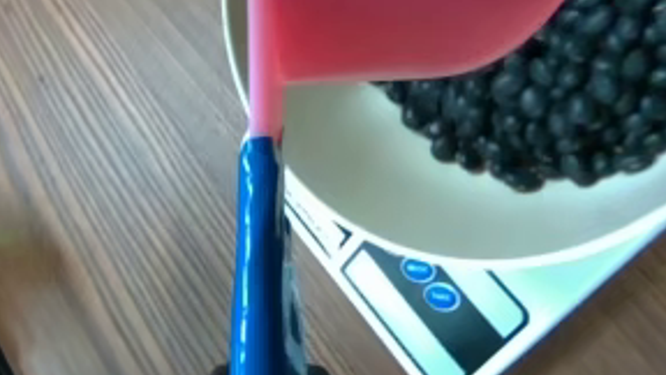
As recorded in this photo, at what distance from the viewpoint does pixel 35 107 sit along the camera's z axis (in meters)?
0.47

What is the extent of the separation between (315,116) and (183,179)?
0.514 feet

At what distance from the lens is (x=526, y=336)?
283 millimetres

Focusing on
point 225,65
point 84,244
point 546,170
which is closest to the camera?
point 546,170

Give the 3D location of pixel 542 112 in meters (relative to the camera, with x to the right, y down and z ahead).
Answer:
(0.064, -0.024, 0.235)

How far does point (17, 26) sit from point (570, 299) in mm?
387

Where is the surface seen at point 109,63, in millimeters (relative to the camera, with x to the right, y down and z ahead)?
(-132, -73, 430)

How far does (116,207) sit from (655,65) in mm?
311

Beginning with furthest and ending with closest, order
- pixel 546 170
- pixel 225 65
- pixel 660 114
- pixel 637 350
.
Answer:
1. pixel 225 65
2. pixel 637 350
3. pixel 546 170
4. pixel 660 114

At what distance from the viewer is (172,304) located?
1.360 ft

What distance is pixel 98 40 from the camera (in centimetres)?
43.4

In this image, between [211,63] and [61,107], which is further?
[61,107]

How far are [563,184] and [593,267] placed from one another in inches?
1.48

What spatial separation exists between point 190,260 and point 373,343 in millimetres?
116

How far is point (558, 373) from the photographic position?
30.0cm

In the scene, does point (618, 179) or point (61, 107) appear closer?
point (618, 179)

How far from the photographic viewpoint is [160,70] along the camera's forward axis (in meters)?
0.41

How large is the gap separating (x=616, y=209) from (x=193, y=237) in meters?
0.24

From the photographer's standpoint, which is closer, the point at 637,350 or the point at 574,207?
the point at 574,207

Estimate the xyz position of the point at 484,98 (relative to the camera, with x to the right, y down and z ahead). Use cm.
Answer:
(4.9, -2.9, 24.7)

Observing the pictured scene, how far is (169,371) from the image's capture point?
1.377ft

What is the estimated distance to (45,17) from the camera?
461mm

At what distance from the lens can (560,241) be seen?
0.21 meters
